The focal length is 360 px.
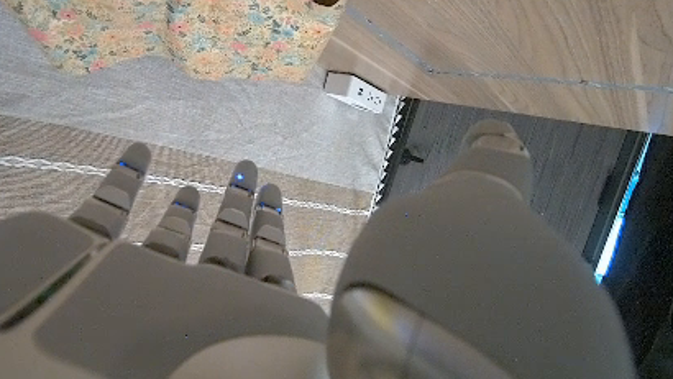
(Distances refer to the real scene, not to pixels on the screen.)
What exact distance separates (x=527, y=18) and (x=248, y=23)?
26.9 centimetres

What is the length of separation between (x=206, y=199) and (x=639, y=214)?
161.3cm

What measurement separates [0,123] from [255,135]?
402 millimetres

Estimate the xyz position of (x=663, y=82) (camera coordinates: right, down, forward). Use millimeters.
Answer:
(326, -102, 434)

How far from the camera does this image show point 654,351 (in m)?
1.177

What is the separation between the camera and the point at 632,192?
1580mm

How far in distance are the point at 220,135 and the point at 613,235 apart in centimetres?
159.8

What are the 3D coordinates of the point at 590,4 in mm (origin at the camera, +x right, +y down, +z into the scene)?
(189, -132, 314)

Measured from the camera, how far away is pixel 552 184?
69.00 inches

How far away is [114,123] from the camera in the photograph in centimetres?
50.2

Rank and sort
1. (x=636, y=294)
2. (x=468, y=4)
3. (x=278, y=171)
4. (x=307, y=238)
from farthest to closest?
(x=636, y=294), (x=307, y=238), (x=278, y=171), (x=468, y=4)

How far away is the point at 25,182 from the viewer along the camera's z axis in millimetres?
434

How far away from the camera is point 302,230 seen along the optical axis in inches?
33.95

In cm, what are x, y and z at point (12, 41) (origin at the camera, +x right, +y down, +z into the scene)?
(-40.6, -17.1, 39.0)

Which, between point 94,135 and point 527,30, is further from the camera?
point 94,135

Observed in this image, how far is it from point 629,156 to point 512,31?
1.505 meters

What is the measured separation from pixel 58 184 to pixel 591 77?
691 mm

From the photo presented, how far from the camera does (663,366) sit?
1.162 m

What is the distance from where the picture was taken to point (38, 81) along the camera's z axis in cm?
42.2

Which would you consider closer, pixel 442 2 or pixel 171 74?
pixel 442 2

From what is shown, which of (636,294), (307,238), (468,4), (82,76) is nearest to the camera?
(468,4)

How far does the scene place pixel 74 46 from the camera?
0.392 metres

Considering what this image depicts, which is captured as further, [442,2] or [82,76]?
[82,76]
